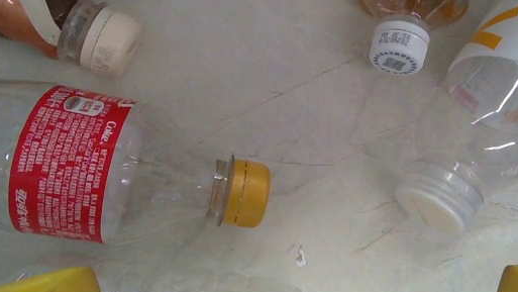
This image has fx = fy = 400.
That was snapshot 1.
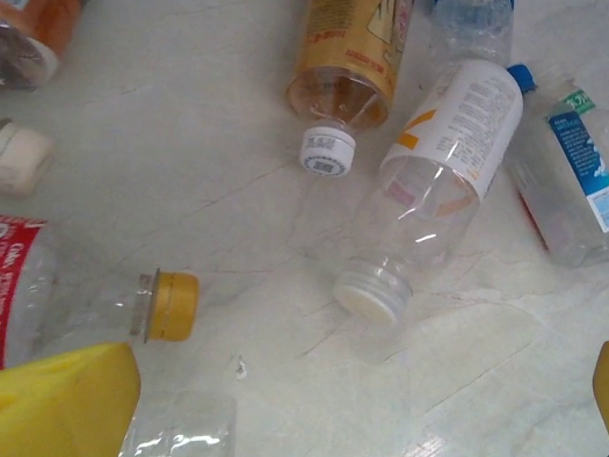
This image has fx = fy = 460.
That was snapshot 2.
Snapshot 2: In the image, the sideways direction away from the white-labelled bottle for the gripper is left.
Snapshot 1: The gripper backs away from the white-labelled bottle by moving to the left.
